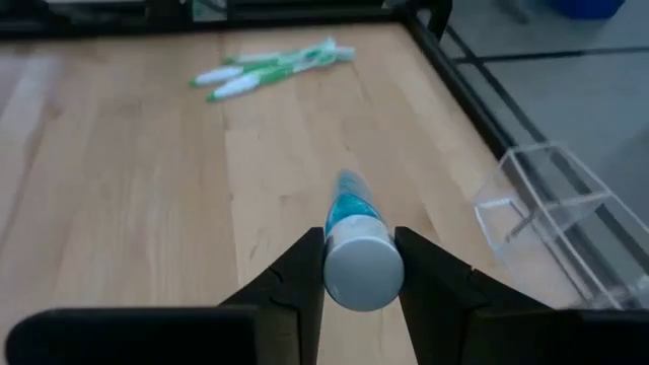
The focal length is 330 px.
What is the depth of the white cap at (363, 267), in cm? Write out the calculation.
Actual size ≈ 2.7 cm
Edges: (363, 215), (363, 310)
Size in pixels = 310 - 215 = 95 px
Depth = focal length × actual size / size in pixels = 330 × 2.7 / 95 = 9.4 cm
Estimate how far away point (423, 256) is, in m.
0.081
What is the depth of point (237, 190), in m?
0.325
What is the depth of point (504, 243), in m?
0.310
